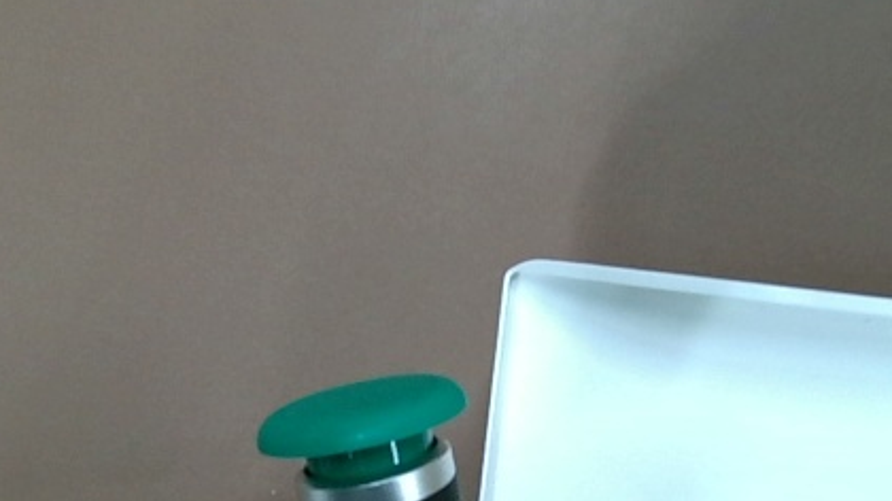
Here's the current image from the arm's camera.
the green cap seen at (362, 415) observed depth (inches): 6
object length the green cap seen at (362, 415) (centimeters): 4
